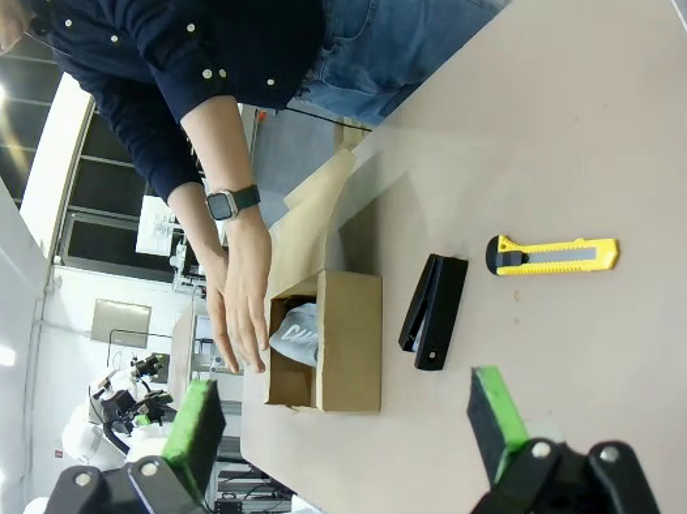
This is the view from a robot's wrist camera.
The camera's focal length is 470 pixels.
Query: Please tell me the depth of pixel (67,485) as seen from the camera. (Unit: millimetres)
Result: From the viewpoint of this photo, pixel (67,485) is 85 millimetres away.
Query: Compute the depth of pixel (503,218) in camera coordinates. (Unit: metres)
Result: The distance from the camera to pixel (503,218) is 0.440 metres.
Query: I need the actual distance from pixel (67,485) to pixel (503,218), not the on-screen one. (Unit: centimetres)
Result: From pixel (67,485) to pixel (503,218) it is 42.5 centimetres.
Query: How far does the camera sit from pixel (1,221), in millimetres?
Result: Pixel (1,221) is at a depth of 3385 millimetres.
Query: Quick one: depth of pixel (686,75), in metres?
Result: The depth of pixel (686,75) is 0.260 metres.
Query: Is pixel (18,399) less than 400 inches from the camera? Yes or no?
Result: Yes.
